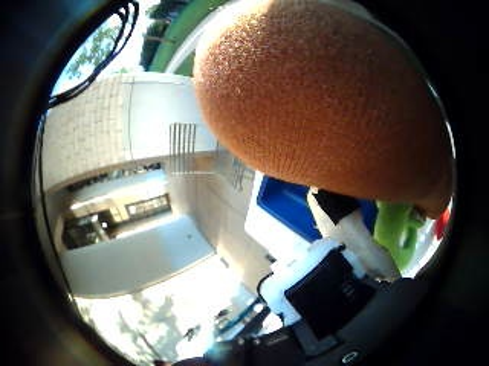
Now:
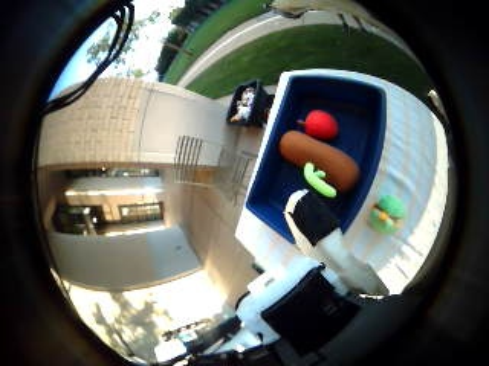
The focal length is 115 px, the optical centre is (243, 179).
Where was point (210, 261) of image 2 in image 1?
[221, 246]
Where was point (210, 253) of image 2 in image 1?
[221, 240]
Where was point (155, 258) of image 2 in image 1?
[168, 251]
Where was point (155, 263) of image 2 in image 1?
[168, 255]
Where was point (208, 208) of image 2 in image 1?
[213, 194]
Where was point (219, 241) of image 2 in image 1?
[228, 226]
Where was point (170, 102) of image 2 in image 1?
[155, 91]
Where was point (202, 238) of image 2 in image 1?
[211, 225]
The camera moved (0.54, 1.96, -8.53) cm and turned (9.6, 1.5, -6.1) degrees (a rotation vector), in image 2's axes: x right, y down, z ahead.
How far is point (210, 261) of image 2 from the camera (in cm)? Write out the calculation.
Same point in image 1: (221, 246)
Lens distortion: too large to triangulate
Depth by eye: about 227.0 cm
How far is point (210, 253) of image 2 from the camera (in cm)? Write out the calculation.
Same point in image 1: (221, 240)
Lens distortion: too large to triangulate
Depth by eye: about 224.5 cm
